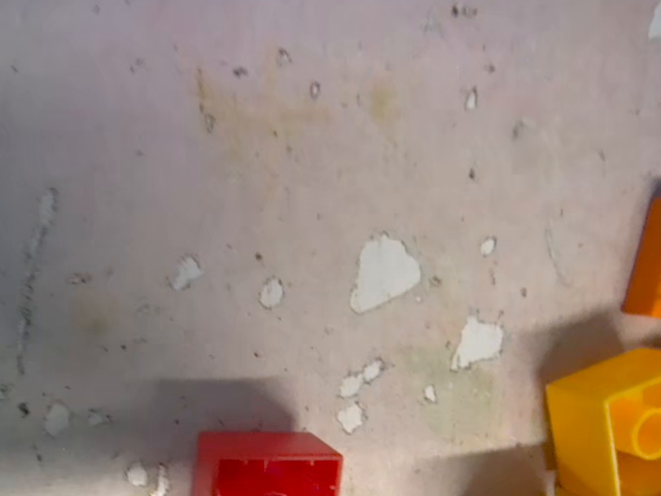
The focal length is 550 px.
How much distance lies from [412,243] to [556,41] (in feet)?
0.198

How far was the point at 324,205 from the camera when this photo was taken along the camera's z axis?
0.150 meters

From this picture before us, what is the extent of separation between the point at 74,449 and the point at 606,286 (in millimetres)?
157

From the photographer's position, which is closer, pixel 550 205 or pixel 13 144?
pixel 13 144

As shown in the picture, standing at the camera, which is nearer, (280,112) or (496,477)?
(280,112)

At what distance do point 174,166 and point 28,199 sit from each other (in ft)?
0.117

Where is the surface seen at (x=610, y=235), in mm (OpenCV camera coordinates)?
(75, 0, 186)

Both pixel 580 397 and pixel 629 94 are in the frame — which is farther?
pixel 629 94

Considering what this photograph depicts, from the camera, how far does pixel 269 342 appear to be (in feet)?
0.470

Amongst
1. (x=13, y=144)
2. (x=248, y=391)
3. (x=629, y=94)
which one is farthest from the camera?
(x=629, y=94)

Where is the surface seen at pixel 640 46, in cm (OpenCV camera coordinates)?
(7.7, -4.6, 18.7)

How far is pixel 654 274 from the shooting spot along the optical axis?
18.3 centimetres

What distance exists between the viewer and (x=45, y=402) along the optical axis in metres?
0.119

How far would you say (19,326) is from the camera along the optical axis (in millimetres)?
117

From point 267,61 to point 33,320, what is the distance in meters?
0.081

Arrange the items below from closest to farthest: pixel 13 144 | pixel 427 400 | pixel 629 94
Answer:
1. pixel 13 144
2. pixel 427 400
3. pixel 629 94

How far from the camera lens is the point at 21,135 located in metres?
0.119

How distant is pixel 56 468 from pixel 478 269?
0.124 meters

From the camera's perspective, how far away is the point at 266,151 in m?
0.143

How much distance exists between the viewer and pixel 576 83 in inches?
7.05

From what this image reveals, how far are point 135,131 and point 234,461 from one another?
7.6cm

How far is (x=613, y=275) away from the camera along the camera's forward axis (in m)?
0.187

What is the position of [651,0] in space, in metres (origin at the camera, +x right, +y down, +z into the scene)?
(0.078, -0.057, 0.187)
